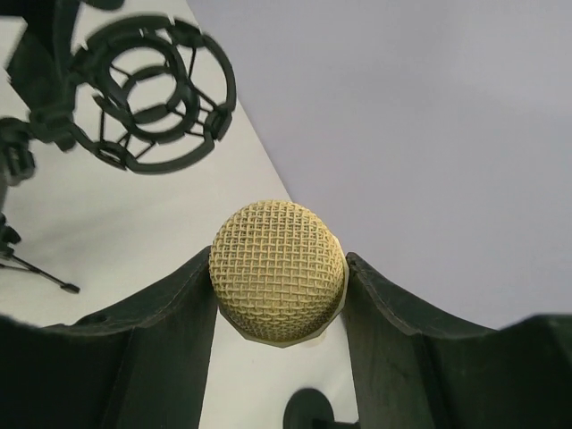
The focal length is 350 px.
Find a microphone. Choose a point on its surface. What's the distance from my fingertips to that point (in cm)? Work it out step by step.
Where the fingertips would meet: pixel (280, 256), depth ≈ 14.9 cm
Microphone: pixel (279, 270), depth ≈ 11.2 cm
Forward = object depth - fingertip depth = 11.2 - 14.9 = -3.7 cm
Right of the fingertips ≈ 0.0 cm
Down from the fingertips ≈ 0.0 cm
Distance = sqrt(forward^2 + right^2 + down^2) = sqrt((-3.7)^2 + 0.0^2 + 0.0^2) = 3.7 cm
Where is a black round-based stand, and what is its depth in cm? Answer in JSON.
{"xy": [308, 408], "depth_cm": 61.6}
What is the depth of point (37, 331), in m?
0.04
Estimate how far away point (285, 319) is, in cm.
11.0
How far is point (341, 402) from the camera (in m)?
0.69
